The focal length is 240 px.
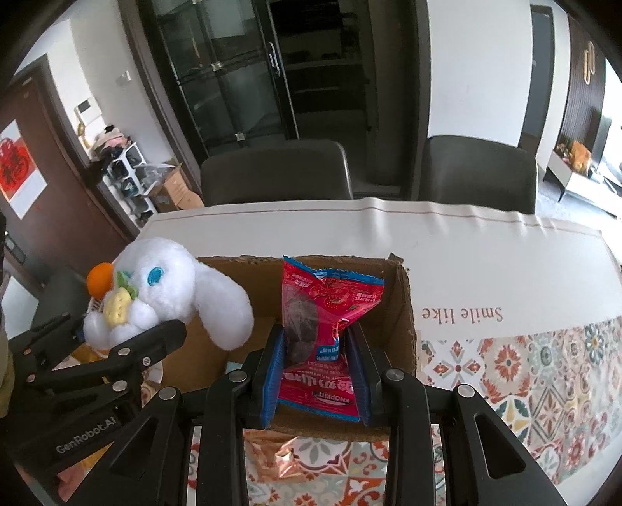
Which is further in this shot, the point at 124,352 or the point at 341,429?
the point at 341,429

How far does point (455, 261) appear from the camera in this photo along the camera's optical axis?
0.360 metres

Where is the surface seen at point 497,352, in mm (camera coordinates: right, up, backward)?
(266, -123, -259)

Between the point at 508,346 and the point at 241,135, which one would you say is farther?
the point at 241,135

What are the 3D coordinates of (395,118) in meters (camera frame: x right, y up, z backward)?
(0.485, 0.895, -1.175)

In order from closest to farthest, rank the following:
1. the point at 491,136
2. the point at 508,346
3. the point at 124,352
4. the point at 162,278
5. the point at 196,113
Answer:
the point at 124,352, the point at 162,278, the point at 508,346, the point at 491,136, the point at 196,113

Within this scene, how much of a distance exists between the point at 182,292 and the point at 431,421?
0.136 metres

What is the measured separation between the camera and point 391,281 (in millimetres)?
220

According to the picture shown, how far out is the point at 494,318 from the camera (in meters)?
0.289

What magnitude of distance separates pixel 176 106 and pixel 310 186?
4.415 feet

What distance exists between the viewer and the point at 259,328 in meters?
0.330

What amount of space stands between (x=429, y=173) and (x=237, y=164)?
0.434 m

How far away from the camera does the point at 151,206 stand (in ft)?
4.751

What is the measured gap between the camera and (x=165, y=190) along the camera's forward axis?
1.322 metres

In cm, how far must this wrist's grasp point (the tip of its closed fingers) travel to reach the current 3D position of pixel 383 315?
16.3

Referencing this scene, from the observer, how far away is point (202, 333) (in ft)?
0.874

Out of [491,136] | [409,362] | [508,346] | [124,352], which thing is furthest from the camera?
[491,136]

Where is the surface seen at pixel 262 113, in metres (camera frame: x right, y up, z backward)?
(-0.300, 0.889, -1.146)

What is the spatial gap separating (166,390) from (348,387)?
0.079m

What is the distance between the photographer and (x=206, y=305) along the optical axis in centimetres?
12.4

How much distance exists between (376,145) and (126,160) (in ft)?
5.531

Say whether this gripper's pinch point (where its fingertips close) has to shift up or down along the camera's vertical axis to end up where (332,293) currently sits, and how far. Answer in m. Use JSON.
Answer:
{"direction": "up", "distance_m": 0.025}

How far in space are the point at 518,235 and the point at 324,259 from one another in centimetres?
45.0

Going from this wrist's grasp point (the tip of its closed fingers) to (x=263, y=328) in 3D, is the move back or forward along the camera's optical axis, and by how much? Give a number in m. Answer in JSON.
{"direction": "forward", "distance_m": 0.199}

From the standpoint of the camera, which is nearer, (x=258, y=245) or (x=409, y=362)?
(x=409, y=362)

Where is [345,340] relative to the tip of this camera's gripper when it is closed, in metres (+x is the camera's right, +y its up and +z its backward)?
(0.013, 0.004, 0.025)

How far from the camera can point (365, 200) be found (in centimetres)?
47.2
